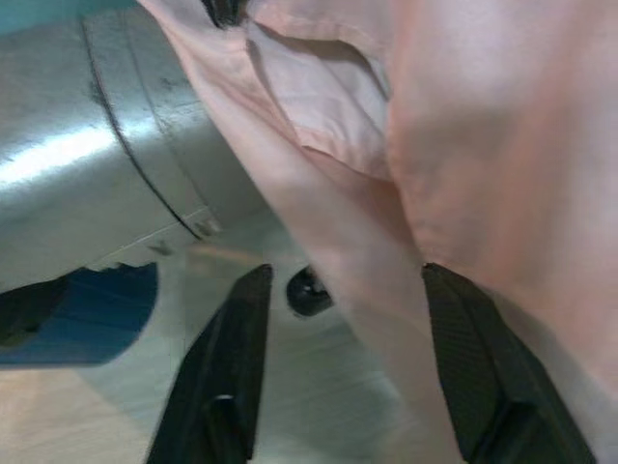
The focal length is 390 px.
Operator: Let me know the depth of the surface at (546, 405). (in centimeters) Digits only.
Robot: 6.7
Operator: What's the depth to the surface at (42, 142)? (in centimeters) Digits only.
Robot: 12.0
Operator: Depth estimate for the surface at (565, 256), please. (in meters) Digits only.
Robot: 0.085
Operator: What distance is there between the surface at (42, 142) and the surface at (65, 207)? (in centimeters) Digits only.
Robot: 2.1
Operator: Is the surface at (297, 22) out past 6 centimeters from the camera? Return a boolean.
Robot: True
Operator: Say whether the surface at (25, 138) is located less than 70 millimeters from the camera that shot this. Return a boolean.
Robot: False
